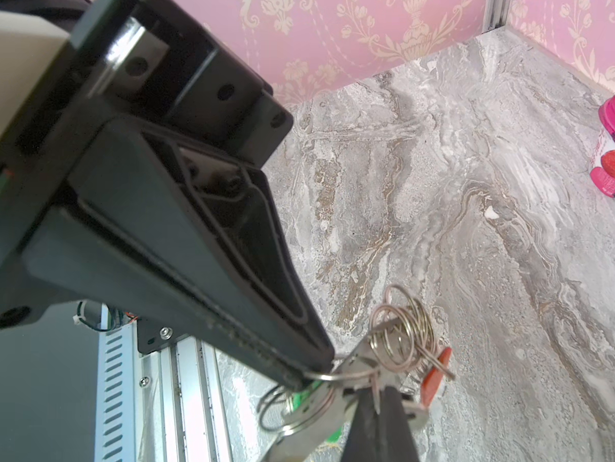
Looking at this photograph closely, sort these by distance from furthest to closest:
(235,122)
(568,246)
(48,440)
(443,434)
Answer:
(48,440) → (568,246) → (443,434) → (235,122)

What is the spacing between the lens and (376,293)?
423 millimetres

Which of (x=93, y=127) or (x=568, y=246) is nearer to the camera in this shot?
(x=93, y=127)

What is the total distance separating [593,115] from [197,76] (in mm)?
634

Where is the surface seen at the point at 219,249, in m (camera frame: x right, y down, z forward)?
(-0.022, 0.004, 0.100)

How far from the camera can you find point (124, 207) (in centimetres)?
9.9

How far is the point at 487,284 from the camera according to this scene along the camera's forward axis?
0.389 m

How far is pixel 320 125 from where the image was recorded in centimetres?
62.0

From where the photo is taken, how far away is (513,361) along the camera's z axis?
0.339 m

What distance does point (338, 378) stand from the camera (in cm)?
10.7

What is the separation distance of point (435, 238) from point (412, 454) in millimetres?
402

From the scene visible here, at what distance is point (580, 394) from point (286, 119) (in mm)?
378

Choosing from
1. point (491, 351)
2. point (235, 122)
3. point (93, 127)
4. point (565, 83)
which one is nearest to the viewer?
point (93, 127)

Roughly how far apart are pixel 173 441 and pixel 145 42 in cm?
39.6

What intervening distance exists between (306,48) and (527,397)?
0.643m

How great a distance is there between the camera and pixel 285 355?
0.333ft

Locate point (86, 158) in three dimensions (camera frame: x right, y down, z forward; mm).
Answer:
(-53, -17, 98)

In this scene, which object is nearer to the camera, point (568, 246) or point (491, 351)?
point (491, 351)

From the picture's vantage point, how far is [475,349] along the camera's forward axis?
1.168ft

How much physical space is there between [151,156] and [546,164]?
1.766ft

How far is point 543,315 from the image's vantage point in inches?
13.86

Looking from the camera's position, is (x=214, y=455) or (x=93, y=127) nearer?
(x=93, y=127)

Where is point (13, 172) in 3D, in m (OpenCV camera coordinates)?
(-0.074, -0.015, 0.107)
